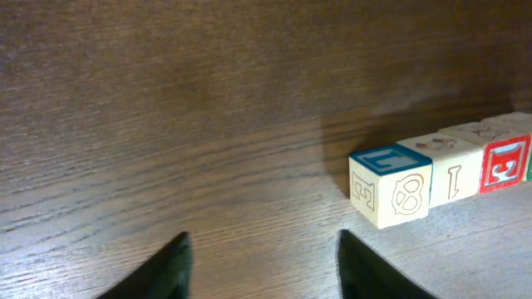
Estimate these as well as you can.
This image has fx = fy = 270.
Sideways adjustment for the red-marked block at (504, 144)? Give it in meters. Just the number. Count right as positive. 0.125
Measure the gap from the fingertips to the blue-topped pale cube at (391, 171). Give it in meters. Just the number. 0.074
In the end effector frame, what up/down move lines me up with the red-marked block at (504, 144)? Give it in meters. Just the number. Positive means down. -0.013
I need the approach-axis distance from the fingertips to the red-marked block at (504, 144). Give it in meters. Just the number. 0.057
